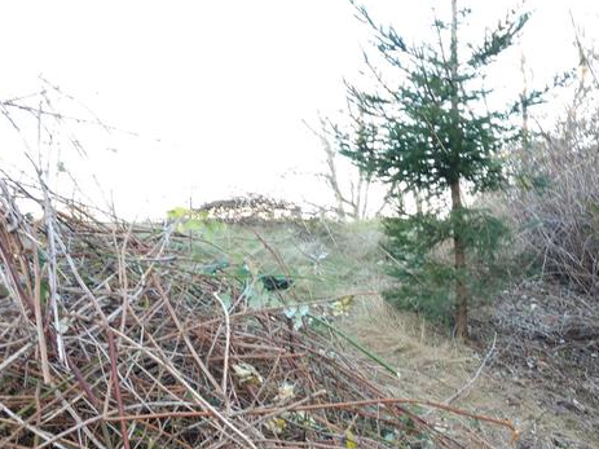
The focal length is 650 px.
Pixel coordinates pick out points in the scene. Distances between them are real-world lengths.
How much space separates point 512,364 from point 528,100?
2001mm

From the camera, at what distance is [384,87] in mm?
4994

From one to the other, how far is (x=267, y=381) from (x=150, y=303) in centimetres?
50

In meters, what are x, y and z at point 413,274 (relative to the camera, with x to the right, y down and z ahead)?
(0.91, 0.40, 5.15)

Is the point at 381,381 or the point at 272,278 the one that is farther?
the point at 381,381

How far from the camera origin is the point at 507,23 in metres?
4.87

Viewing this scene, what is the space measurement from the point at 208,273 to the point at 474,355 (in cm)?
280

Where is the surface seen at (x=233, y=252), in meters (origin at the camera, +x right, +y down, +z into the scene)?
(-0.32, 0.14, 3.25)

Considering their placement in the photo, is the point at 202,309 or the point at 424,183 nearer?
the point at 202,309

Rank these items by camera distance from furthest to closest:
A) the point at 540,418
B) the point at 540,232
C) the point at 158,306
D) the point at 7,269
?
the point at 540,232
the point at 540,418
the point at 158,306
the point at 7,269

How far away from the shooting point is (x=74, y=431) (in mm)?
1788

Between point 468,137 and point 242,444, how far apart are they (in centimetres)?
353

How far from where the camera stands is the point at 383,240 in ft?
22.7

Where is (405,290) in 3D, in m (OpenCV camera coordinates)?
(0.84, 0.52, 5.13)

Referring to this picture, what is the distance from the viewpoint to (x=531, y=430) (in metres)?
3.75

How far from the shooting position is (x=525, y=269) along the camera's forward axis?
6.16 metres

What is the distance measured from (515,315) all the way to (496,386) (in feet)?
5.42

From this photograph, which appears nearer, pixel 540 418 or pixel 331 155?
pixel 540 418

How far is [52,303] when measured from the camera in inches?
67.6

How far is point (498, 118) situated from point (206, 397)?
349 centimetres

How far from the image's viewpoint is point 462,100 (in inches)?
192

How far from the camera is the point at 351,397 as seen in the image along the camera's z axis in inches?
99.9

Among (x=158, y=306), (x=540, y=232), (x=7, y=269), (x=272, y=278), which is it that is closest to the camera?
(x=7, y=269)
